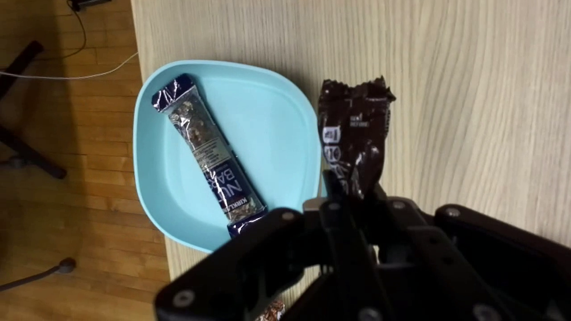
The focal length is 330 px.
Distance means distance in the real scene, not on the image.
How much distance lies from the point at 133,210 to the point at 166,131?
3.968 feet

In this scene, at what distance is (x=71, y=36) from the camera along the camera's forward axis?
1.31m

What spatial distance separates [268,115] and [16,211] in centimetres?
187.6

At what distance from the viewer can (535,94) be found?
25.2cm

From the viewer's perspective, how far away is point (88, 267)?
5.106 ft

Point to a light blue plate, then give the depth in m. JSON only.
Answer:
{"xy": [263, 130], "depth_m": 0.315}

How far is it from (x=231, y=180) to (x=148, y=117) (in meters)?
0.11

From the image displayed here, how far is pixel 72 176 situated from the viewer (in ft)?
4.82

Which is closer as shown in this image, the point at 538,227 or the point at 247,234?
the point at 247,234

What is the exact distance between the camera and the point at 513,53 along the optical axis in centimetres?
25.1

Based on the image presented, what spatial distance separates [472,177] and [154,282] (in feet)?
4.91

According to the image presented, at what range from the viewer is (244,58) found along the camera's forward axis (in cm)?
31.3

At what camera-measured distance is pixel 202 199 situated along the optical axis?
13.94 inches

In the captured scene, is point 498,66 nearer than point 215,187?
Yes

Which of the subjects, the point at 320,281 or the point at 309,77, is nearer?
the point at 320,281

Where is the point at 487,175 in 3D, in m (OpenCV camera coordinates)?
(0.169, 0.013, 0.273)

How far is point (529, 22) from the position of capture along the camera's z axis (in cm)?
24.4

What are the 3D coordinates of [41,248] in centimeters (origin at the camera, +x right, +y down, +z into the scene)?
(-120.1, 43.5, 162.7)

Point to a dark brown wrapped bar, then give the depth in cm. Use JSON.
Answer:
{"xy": [355, 130], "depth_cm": 13.5}
